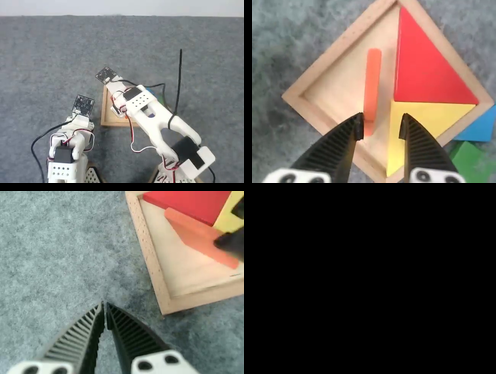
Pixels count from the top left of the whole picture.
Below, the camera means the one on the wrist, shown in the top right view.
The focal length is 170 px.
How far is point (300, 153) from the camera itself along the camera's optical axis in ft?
0.49

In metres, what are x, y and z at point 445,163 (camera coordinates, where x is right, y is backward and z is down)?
(0.035, -0.082, 0.035)

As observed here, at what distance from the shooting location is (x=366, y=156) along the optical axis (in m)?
0.15

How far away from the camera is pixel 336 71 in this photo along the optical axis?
13.8 cm

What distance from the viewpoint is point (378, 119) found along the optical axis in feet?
0.48

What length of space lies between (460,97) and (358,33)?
9.4 centimetres

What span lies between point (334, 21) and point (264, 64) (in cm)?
6.5

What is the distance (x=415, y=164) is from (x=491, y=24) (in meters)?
0.13

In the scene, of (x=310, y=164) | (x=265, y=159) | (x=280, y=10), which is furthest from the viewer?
(x=265, y=159)

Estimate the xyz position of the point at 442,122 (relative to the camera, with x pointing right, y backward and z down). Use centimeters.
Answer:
(5.7, -14.1, 2.7)

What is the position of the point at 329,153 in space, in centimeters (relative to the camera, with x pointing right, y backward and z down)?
(-2.1, -8.5, 3.1)

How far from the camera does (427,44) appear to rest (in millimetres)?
129

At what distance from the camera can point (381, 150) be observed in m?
0.15

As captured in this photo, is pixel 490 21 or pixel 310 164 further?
pixel 490 21

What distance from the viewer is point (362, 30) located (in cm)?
13.0

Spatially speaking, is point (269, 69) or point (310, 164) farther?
point (269, 69)

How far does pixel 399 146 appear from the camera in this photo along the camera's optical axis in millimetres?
146

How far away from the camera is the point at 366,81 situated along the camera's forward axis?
0.12 meters

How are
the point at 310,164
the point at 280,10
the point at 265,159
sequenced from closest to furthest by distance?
the point at 310,164
the point at 280,10
the point at 265,159

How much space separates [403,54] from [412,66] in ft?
0.04

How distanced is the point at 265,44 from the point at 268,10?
2.6 centimetres

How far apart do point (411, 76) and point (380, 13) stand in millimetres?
52

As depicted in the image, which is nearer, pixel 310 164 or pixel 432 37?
pixel 310 164
